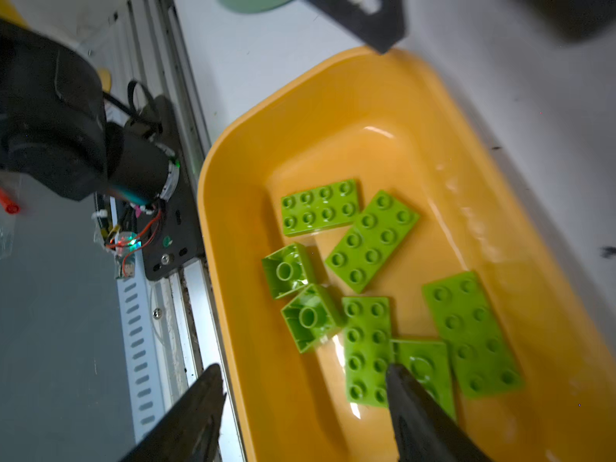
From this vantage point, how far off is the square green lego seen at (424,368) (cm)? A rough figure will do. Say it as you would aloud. Sixteen centimetres
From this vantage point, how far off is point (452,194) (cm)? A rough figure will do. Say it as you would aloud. Seventeen centimetres
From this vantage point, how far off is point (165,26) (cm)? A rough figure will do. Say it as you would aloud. Thirty-three centimetres
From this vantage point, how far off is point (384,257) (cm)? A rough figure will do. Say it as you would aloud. Seventeen centimetres
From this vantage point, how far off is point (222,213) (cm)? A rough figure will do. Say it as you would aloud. Eighteen centimetres
